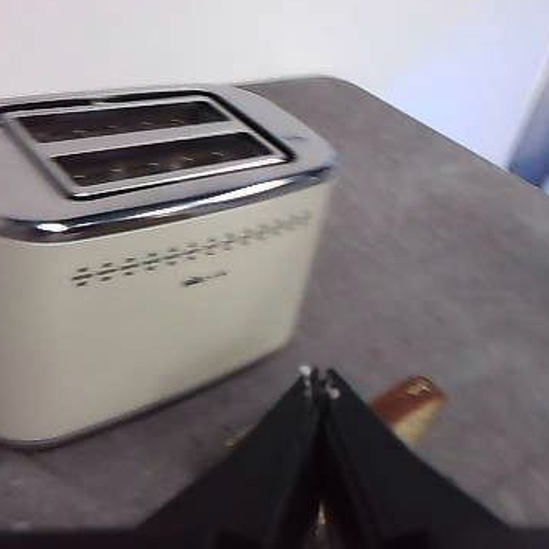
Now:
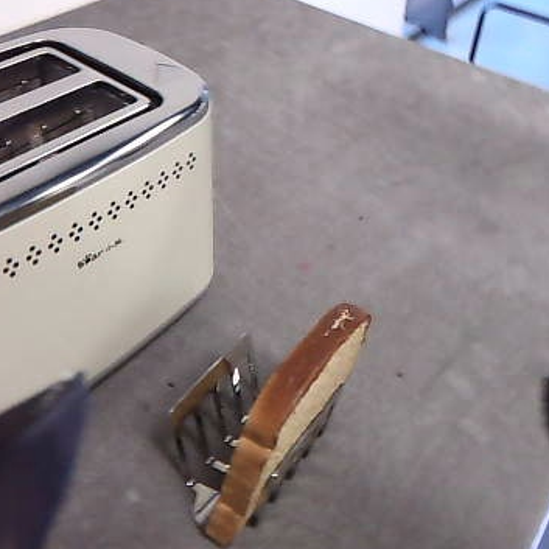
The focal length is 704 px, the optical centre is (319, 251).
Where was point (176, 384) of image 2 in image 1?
[230, 429]
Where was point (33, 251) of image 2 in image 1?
[151, 257]
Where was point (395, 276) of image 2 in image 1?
[464, 383]
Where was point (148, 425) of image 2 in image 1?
[195, 460]
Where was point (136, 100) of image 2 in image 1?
[271, 153]
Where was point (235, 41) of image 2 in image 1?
[352, 141]
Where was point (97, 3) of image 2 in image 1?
[236, 86]
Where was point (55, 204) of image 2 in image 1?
[181, 220]
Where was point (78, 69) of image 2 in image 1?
[227, 118]
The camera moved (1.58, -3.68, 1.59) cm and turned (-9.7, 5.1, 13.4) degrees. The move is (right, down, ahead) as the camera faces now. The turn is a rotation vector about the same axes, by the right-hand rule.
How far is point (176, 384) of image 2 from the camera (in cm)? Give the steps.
Same point in image 1: (230, 429)
Lens distortion: small
With the camera's turn undone = (230, 429) rotated by (9.7, -5.1, -13.4) degrees = (199, 331)
Shift in y = 331 - 384 = -53 px
Pixels from centre = 331 - 251 = 80 px
Depth = (focal length * move down - pixels from centre * move ahead) / shift = (704 * (-3.68) - 80 * 1.59) / (-53) = (-2590.72 - 127.2) / (-53) = -2717.92 / (-53) = 51.3 cm
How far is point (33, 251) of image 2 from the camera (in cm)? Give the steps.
Same point in image 1: (151, 257)
Lens distortion: small
With the camera's turn undone = (151, 257) rotated by (9.7, -5.1, -13.4) degrees = (74, 184)
Shift in y = 184 - 251 = -67 px
Pixels from centre = 184 - 251 = -67 px
Depth = (focal length * move down - pixels from centre * move ahead) / shift = (704 * (-3.68) - (-67) * 1.59) / (-67) = (-2590.72 - (-106.53)) / (-67) = -2484.19 / (-67) = 37.1 cm
